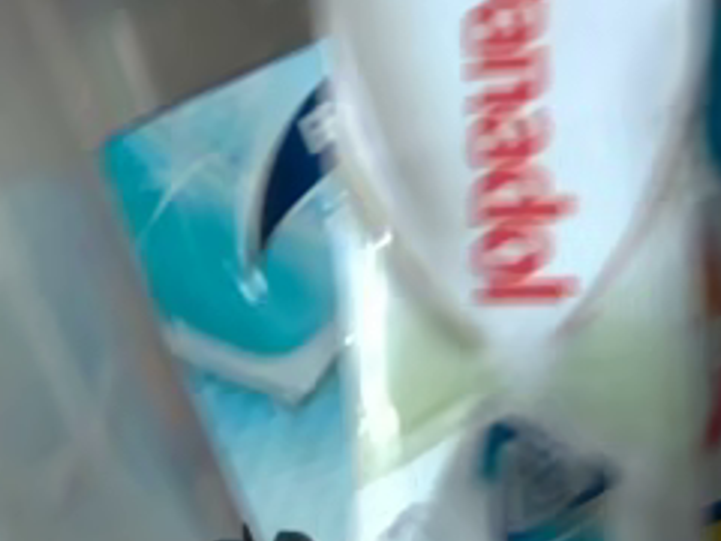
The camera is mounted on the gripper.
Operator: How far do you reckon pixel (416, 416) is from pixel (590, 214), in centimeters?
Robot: 3.6
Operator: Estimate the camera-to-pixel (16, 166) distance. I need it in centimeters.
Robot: 19.4
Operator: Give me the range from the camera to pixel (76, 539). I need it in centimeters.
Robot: 19.9
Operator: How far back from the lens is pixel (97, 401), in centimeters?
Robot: 19.7
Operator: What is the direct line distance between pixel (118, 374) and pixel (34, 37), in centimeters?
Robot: 7.1
